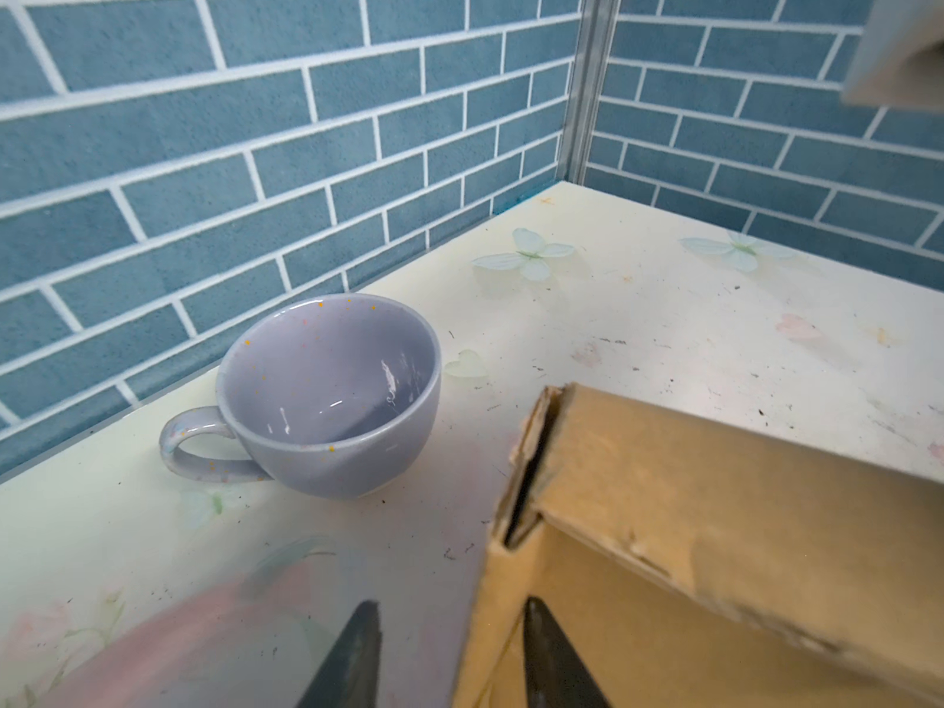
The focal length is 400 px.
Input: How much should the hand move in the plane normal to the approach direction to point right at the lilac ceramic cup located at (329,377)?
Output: Move the gripper 84 millimetres left and 37 millimetres down.
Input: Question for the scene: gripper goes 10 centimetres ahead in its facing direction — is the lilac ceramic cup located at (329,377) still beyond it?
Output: Yes
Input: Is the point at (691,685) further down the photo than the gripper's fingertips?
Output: Yes.
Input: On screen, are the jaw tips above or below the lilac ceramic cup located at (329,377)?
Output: The jaw tips appear below the lilac ceramic cup located at (329,377) in the frame.
